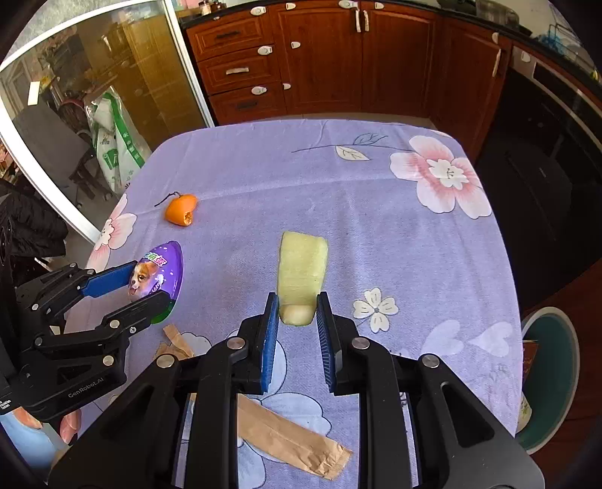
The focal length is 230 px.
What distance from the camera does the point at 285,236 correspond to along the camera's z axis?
0.457 ft

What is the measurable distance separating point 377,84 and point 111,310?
129.7 centimetres

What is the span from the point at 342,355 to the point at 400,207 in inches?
8.19

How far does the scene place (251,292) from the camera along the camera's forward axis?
0.21 meters

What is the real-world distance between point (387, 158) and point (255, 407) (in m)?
0.32

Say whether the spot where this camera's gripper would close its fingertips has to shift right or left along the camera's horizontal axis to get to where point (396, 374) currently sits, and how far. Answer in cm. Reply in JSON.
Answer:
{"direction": "right", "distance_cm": 3.2}

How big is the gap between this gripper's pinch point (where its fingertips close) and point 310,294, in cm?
1.2

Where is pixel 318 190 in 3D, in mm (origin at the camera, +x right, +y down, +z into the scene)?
(23, -59, 263)

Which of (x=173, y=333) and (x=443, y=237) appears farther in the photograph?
(x=443, y=237)

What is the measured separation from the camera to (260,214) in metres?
0.25

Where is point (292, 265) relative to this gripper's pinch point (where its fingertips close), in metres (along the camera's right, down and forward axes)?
(-0.004, -0.024, 0.001)

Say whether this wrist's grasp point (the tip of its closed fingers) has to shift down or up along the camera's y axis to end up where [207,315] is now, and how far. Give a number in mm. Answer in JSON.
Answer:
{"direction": "down", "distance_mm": 33}

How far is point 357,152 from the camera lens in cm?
29.4

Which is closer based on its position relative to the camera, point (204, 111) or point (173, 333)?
point (173, 333)

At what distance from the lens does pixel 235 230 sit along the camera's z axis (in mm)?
246

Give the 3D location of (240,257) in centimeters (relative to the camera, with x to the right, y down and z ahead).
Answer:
(-5.8, 1.5, 22.7)

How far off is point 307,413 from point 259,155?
31.5cm

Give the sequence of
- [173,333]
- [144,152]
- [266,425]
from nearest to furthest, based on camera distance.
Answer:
[266,425]
[173,333]
[144,152]

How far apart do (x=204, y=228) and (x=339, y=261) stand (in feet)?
0.52

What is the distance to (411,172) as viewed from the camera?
0.27 meters

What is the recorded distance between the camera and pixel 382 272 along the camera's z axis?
0.661ft

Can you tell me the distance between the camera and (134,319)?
4.29 inches

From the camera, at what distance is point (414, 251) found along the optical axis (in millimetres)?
208

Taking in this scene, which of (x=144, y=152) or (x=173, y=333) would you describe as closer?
(x=173, y=333)

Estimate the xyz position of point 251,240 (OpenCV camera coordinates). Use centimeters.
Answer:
(-4.9, -0.2, 23.7)

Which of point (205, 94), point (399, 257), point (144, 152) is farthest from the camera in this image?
point (205, 94)

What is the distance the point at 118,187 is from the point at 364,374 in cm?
115.5
